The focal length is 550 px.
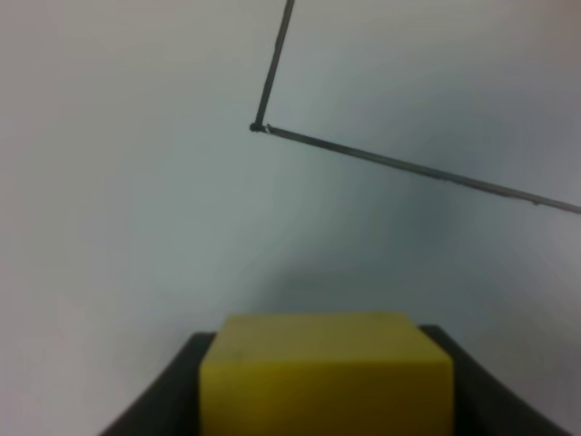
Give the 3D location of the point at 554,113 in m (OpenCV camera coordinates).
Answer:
(0.081, -0.033, 0.169)

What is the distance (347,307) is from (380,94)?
68 millimetres

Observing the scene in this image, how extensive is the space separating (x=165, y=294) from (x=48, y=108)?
0.240ft

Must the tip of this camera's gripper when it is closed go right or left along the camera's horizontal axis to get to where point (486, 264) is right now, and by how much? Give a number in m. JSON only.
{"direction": "right", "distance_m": 0.056}

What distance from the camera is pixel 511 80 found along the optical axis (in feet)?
0.56

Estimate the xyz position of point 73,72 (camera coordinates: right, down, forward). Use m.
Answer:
(-0.071, -0.049, 0.183)

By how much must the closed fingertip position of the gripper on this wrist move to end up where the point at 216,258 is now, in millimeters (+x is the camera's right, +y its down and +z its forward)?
(-28, -19, 57)

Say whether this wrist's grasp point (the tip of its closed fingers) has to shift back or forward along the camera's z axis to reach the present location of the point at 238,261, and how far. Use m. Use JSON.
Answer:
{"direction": "forward", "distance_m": 0.056}

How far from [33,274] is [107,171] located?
41mm

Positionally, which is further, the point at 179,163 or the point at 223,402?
the point at 179,163

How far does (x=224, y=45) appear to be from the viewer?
0.588 ft

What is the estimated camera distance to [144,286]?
0.585ft

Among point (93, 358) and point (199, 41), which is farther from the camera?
point (199, 41)

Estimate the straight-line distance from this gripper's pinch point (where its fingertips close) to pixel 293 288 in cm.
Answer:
5.4

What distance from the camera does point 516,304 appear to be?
16.7 centimetres

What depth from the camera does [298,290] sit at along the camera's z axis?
173 millimetres

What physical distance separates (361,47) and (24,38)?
11.3 centimetres

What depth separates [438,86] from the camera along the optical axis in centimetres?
17.3

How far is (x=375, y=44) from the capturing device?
17.5 centimetres

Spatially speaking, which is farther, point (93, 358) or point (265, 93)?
point (265, 93)

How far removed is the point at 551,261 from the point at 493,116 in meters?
0.05

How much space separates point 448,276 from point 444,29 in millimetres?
77

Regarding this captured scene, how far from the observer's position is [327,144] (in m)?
0.17

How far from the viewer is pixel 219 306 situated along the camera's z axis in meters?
0.17

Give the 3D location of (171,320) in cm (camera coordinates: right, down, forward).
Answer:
(-3.8, 3.2, 17.7)
